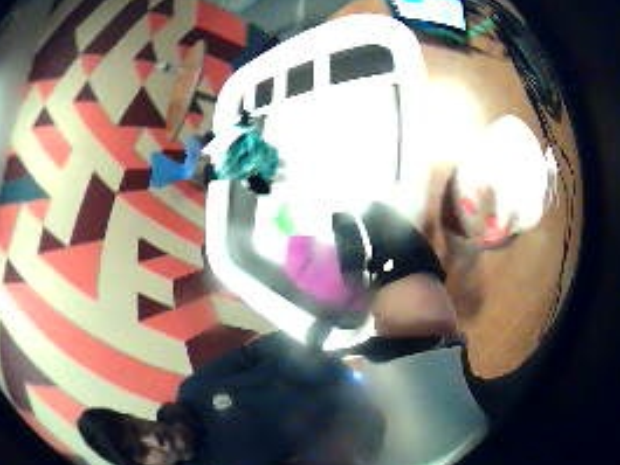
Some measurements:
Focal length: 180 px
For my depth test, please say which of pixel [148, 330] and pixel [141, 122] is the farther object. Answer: pixel [141, 122]
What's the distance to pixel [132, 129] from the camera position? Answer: 104.8cm
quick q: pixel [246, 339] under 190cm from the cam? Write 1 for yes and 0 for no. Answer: 1
